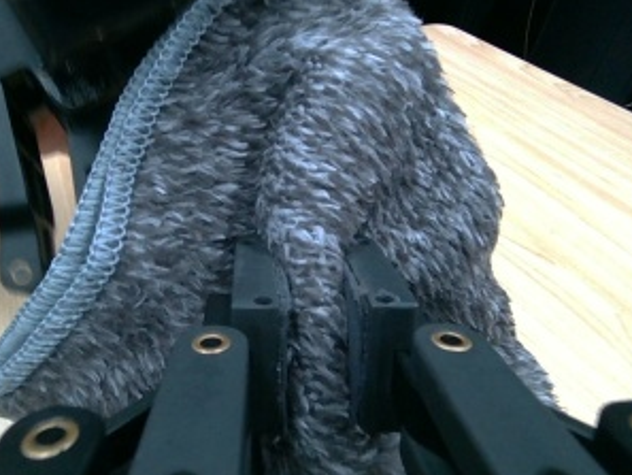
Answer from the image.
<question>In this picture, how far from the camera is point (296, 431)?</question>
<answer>8.2 centimetres.</answer>
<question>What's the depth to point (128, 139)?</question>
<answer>8.9 centimetres.</answer>
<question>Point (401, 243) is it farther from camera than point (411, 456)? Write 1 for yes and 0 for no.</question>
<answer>1</answer>
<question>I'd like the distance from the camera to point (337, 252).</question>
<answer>8.7 centimetres.</answer>
